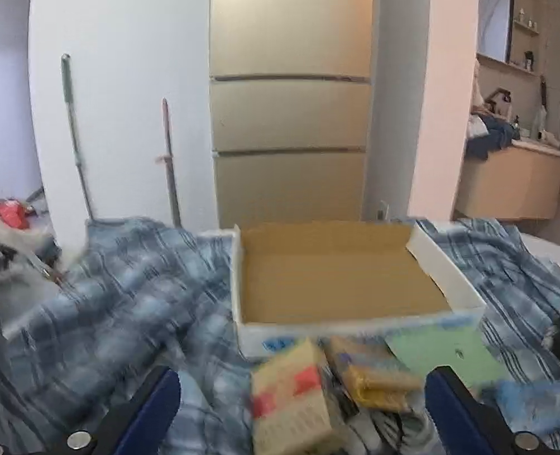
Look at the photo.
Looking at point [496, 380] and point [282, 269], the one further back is point [282, 269].
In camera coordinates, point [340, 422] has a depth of 18.1 cm.
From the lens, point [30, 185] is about 287.9 cm away.
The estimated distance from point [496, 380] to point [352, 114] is 101.6 cm.
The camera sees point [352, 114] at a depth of 110.1 cm.
